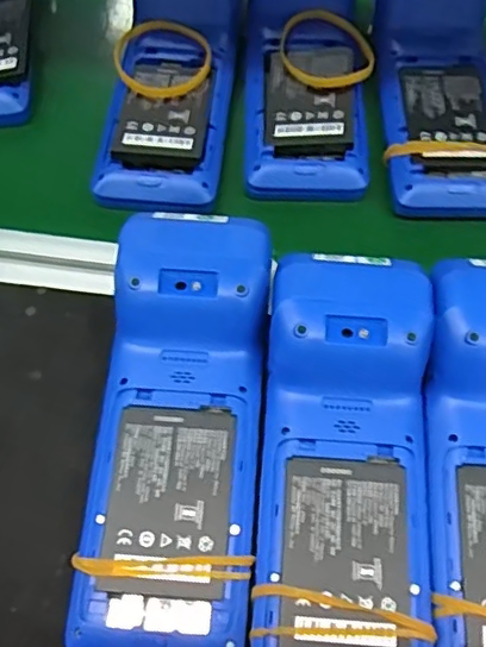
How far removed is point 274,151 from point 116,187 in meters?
0.106

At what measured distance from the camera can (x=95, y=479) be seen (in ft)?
1.055

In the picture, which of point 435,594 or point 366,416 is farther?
point 366,416

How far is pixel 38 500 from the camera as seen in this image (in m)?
0.336

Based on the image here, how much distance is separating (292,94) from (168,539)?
1.004ft

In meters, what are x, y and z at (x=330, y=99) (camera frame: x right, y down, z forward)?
(0.058, -0.149, 0.452)

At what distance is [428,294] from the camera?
1.109 ft

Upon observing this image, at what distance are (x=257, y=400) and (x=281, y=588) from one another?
93mm

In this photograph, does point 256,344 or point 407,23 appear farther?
point 407,23

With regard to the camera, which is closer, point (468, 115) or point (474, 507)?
point (474, 507)

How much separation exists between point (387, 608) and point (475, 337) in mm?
134

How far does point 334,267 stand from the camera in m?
0.345

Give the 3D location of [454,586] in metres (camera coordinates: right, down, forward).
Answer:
(0.098, 0.122, 0.302)

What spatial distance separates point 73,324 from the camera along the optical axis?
387 millimetres

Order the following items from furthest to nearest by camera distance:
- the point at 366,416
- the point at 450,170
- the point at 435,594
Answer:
the point at 450,170 → the point at 366,416 → the point at 435,594

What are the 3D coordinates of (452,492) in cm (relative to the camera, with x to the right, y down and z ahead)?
(10.2, 8.3, 32.0)

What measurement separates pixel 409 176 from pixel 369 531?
23.1 cm

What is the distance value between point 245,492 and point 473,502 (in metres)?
0.109

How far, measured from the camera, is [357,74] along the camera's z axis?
465mm

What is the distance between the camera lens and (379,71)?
0.485 meters

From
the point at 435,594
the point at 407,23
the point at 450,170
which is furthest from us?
the point at 407,23

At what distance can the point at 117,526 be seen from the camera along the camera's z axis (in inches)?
12.15

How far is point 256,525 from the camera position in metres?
0.314
